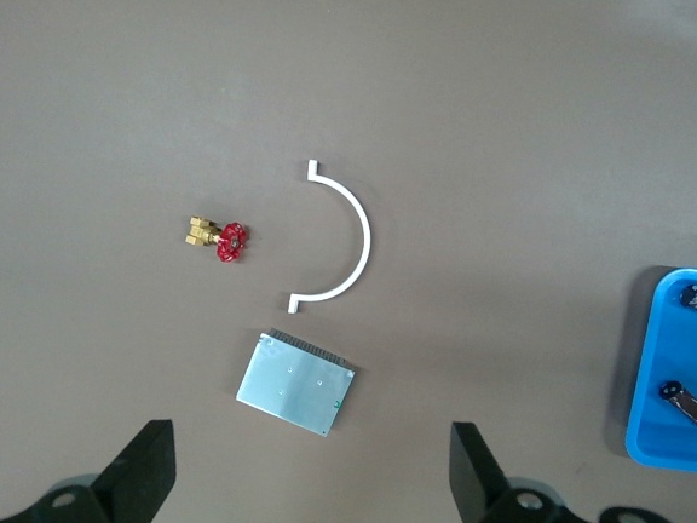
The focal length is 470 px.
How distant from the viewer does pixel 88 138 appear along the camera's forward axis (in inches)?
24.17

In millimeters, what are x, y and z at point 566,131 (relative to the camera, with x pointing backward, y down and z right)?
(-595, -164, 275)

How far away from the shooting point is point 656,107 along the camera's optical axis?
0.589 meters

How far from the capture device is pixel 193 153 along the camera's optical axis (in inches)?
24.10

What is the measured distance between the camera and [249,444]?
0.653 meters

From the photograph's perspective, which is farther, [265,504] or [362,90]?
[265,504]

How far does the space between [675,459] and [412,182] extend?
0.501 meters

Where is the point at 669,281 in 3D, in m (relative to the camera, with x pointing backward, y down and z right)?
(-0.579, 0.025, 0.396)

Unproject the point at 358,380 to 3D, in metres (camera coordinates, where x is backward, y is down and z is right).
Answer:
(-0.638, 0.163, 0.014)

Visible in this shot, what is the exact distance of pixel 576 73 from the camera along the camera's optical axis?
58.8cm

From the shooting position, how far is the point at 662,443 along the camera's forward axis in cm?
62.6

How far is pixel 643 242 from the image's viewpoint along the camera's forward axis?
23.92 inches

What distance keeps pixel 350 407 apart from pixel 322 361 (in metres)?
0.090

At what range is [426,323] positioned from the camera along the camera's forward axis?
0.627 meters

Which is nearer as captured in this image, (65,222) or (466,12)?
(466,12)

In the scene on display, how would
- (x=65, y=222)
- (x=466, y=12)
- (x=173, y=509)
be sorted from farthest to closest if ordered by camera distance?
1. (x=173, y=509)
2. (x=65, y=222)
3. (x=466, y=12)

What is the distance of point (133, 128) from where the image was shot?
611 millimetres

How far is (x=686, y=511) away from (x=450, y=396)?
1.201 feet

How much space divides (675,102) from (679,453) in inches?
17.90

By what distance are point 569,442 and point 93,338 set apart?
674 mm

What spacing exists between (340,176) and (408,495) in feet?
1.487

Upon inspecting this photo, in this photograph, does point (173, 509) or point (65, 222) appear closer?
point (65, 222)

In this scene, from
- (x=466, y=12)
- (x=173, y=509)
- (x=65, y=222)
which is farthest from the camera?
(x=173, y=509)
